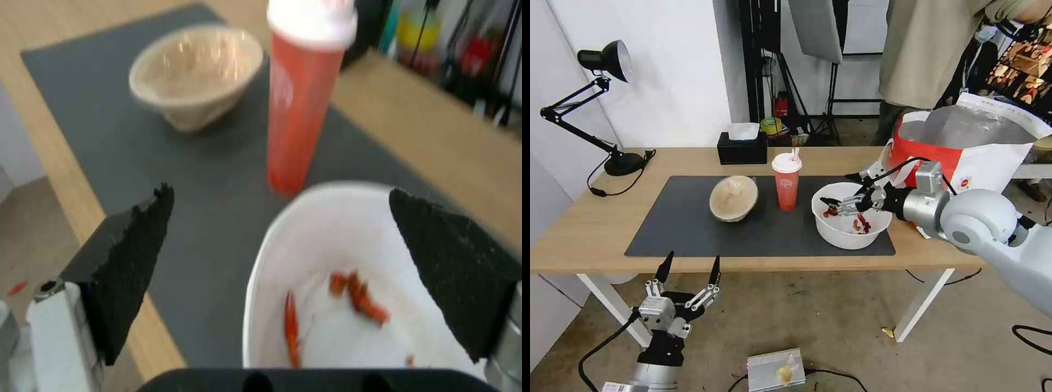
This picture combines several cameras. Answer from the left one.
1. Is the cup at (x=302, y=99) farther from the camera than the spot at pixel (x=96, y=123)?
no
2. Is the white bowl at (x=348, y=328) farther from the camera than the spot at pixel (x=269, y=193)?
no
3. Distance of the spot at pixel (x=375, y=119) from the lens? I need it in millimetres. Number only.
484
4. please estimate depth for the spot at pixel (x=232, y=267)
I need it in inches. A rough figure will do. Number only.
12
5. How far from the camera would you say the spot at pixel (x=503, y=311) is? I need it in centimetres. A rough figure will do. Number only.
7
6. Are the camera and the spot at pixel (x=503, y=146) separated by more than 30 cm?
yes
